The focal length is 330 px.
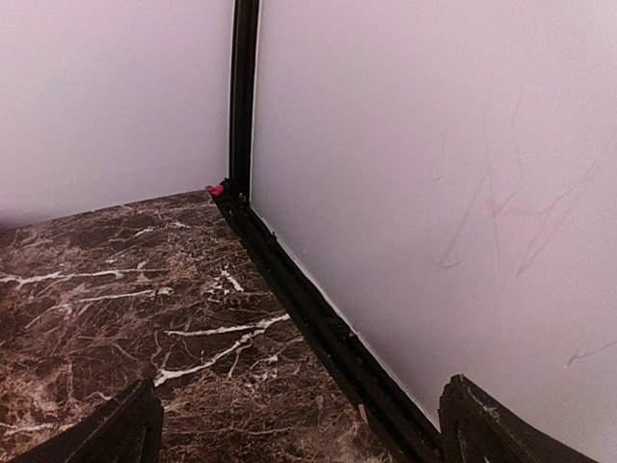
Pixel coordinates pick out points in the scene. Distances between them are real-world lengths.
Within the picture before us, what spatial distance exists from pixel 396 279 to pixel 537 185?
158mm

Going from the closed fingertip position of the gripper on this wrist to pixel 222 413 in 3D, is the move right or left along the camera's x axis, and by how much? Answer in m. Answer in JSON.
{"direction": "left", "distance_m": 0.058}

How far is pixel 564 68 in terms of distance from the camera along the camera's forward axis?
127 mm

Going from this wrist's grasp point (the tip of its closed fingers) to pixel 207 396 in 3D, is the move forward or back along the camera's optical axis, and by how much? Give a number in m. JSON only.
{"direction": "forward", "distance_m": 0.132}

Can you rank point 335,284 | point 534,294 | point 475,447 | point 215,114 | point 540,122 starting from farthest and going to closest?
point 215,114 > point 335,284 > point 534,294 > point 540,122 > point 475,447

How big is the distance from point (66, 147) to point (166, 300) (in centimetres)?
30.3

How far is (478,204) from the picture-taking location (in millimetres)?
204

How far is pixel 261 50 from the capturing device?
43.3 centimetres

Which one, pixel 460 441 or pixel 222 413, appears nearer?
pixel 460 441

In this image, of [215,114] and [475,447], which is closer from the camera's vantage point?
[475,447]

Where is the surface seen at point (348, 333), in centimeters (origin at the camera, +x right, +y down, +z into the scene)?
(5.4, 11.0, 34.8)

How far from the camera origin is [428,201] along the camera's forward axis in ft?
0.799

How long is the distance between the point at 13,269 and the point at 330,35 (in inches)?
18.32

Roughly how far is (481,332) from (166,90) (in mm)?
498

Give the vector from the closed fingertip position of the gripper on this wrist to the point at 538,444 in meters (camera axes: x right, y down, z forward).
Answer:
(0.053, -0.005, -0.044)

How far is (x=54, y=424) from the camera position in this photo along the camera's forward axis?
0.174m

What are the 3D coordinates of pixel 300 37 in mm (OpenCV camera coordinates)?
(1, -235, 351)

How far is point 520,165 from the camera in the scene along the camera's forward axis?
17.0 centimetres

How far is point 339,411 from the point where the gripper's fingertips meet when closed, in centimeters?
16.0

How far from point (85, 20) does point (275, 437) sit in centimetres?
53.1

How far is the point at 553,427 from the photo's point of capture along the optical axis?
0.513 feet

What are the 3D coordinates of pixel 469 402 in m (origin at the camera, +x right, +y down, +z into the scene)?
(0.048, 0.048, 0.076)

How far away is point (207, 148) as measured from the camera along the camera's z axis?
0.524 metres

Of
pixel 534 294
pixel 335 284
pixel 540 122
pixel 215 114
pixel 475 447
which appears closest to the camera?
pixel 475 447

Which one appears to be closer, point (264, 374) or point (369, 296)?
point (264, 374)

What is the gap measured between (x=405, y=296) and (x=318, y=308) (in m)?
0.125

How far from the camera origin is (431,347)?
26.3cm
